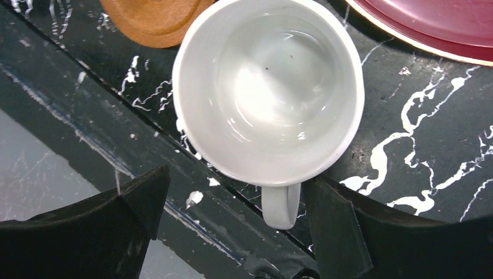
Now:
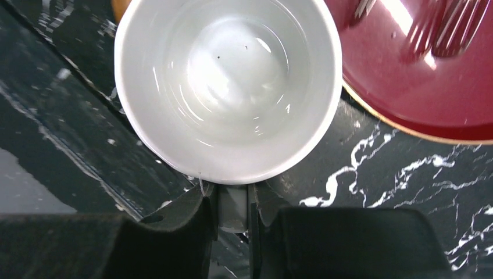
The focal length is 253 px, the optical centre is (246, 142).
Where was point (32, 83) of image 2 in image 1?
[63, 91]
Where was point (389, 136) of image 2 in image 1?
[461, 80]
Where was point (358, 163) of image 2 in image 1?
[414, 125]
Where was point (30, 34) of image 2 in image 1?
[50, 45]
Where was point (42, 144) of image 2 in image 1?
[80, 146]
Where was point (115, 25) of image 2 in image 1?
[109, 15]
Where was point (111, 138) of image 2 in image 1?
[132, 133]
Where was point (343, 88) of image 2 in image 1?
[372, 25]
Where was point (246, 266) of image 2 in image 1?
[287, 259]
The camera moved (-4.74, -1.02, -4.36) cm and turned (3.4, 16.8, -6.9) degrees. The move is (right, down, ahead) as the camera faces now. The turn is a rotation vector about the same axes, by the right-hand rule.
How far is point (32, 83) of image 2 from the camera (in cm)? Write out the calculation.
In image 1: (63, 91)
Lens distortion: small
Without the rotation = (63, 91) rotated by (-3.4, -16.8, 6.9) degrees = (-70, 59)
Disparity in x = -70 − 32 = -102 px
Pixels from centre = -70 − 246 = -316 px
Depth = (focal length × move right − pixels from centre × move ahead) / disparity = (253 × (-4.74) − (-316) × (-4.36)) / (-102) = (-1199.22 − 1377.76) / (-102) = -2576.98 / (-102) = 25.3 cm
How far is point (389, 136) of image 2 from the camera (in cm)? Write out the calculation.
In image 1: (461, 80)
Lens distortion: small
Without the rotation = (461, 80) rotated by (-3.4, -16.8, 6.9) degrees = (359, 122)
Disparity in x = 359 − 389 = -30 px
Pixels from centre = 359 − 246 = 113 px
Depth = (focal length × move right − pixels from centre × move ahead) / disparity = (253 × (-4.74) − 113 × (-4.36)) / (-30) = (-1199.22 − (-492.68)) / (-30) = -706.54 / (-30) = 23.6 cm
